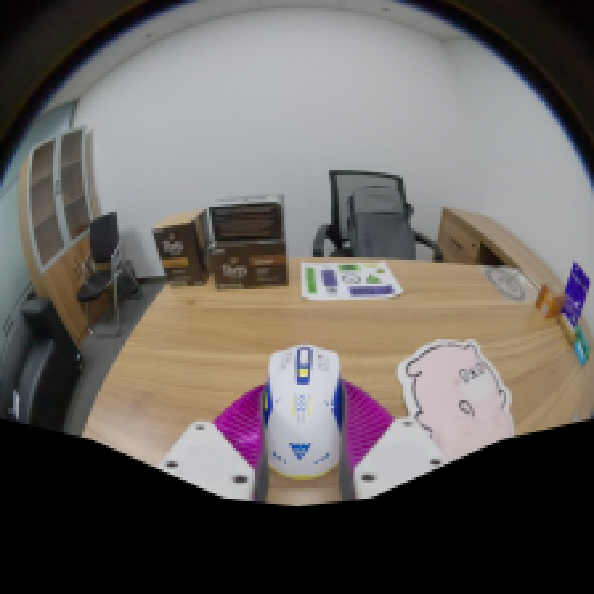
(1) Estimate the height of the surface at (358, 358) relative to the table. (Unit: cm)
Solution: About 0.0 cm
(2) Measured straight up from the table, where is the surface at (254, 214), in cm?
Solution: About 15.2 cm
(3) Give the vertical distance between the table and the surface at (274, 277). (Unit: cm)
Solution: About 2.5 cm
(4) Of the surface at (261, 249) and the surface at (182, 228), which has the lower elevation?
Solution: The surface at (261, 249)
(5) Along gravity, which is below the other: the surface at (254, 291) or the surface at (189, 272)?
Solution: The surface at (254, 291)
